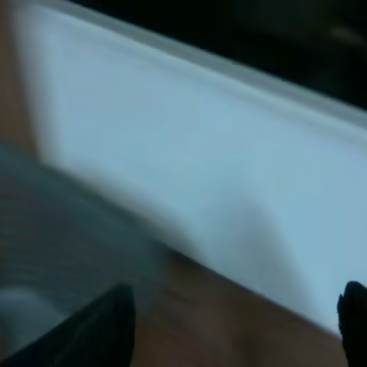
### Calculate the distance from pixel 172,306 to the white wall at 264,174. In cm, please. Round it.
29cm

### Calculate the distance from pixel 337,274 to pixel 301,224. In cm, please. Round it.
10cm

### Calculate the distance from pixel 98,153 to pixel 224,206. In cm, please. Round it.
27cm

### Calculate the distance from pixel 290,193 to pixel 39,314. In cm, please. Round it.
41cm

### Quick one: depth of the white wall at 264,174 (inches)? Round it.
18in

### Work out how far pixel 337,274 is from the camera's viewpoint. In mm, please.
479mm

